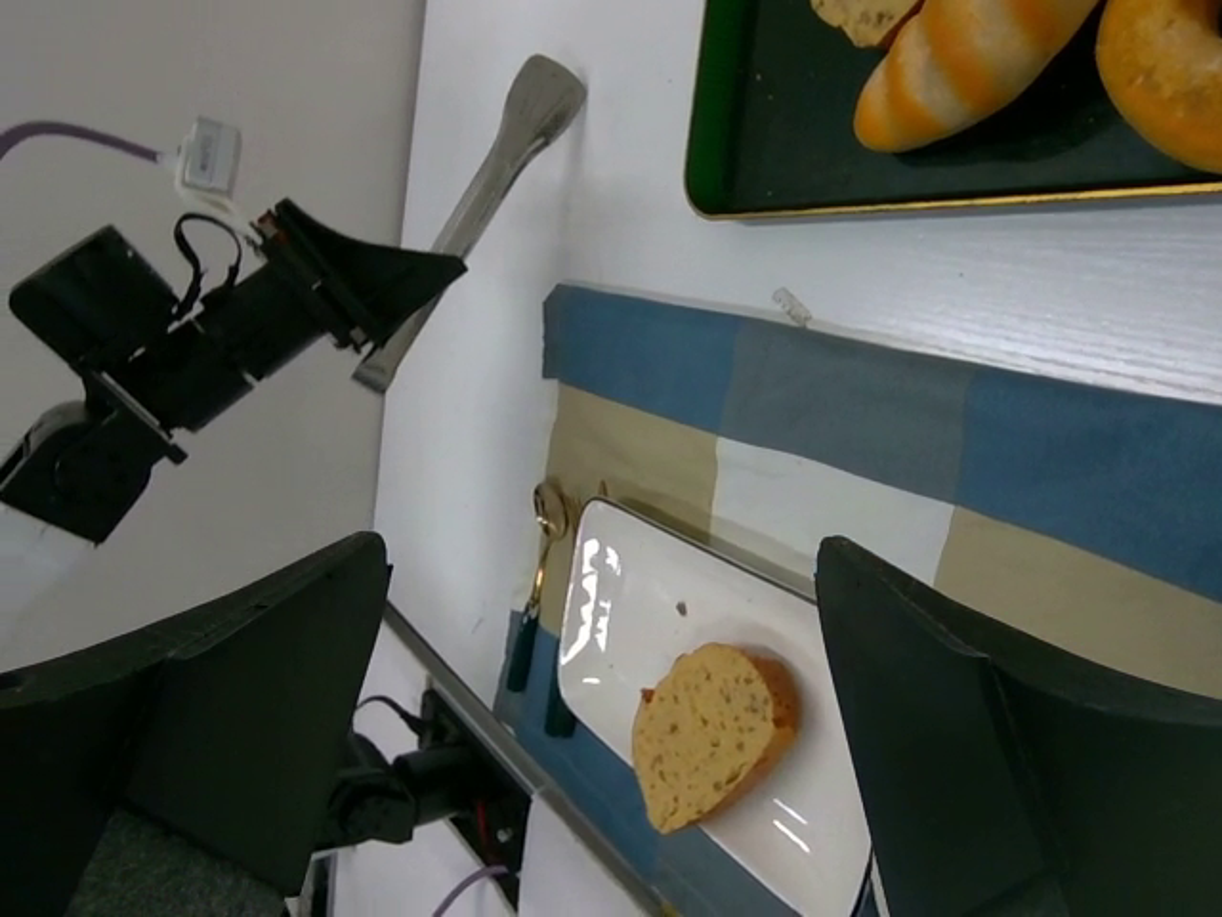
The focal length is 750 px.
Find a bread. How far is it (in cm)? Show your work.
Position in the image: (715, 726)
Edge pixels: (676, 661), (743, 794)
Size in the image = √((743 − 676)² + (794 − 661)²) = 149 px
Actual size ≈ 7.7 cm
Depth = focal length × actual size ÷ size in the image = 750 × 7.7 ÷ 149 = 38.8 cm
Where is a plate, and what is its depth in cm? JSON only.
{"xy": [652, 597], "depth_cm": 47.3}
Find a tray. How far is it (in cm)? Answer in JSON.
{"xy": [774, 151], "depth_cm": 40.8}
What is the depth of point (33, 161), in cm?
61.4
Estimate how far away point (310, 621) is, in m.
0.116
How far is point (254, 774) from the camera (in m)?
0.099
